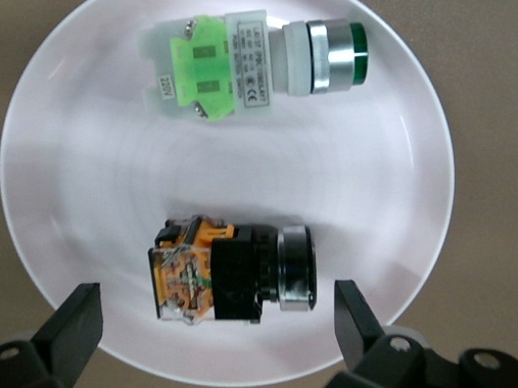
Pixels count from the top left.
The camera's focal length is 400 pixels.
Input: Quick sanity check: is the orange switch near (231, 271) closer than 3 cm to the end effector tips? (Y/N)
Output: Y
